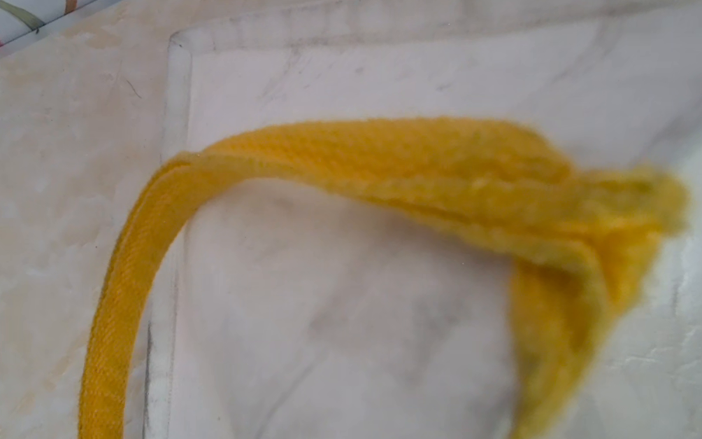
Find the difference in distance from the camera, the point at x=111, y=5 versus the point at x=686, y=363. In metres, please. 0.094 m.
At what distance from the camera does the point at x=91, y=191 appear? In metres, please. 0.326 m.
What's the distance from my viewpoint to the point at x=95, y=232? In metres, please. 0.320 m.
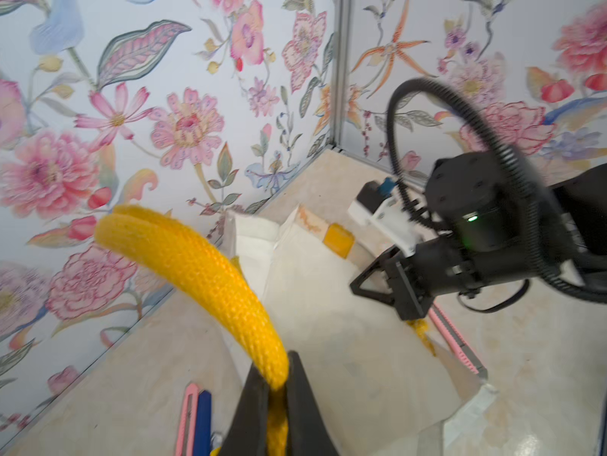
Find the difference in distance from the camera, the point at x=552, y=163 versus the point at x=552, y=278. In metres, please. 0.393 m.
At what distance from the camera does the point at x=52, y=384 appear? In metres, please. 0.449 m.
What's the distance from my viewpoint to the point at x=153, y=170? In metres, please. 0.427 m.
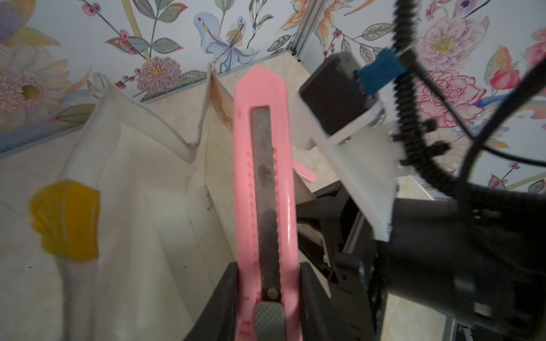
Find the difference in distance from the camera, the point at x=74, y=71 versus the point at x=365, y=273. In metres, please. 0.186 m.
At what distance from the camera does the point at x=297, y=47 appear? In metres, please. 0.658 m.
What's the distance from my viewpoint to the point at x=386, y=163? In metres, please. 0.107 m.
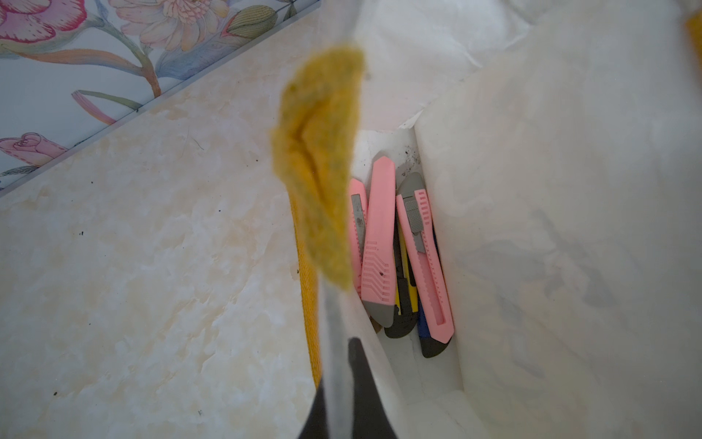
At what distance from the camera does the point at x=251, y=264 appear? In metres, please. 0.285 m.
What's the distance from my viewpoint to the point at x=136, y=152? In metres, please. 0.307 m.
